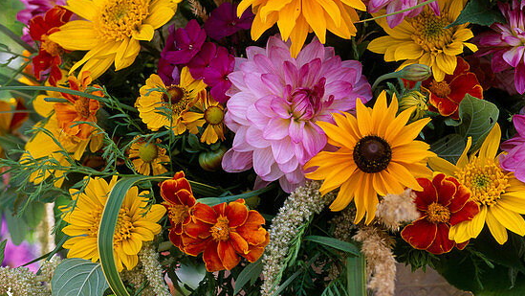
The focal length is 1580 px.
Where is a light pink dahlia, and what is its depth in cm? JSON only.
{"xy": [286, 106], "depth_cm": 93.8}
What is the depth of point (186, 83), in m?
0.959
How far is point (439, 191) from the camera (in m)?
0.915
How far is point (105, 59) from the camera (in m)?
0.971
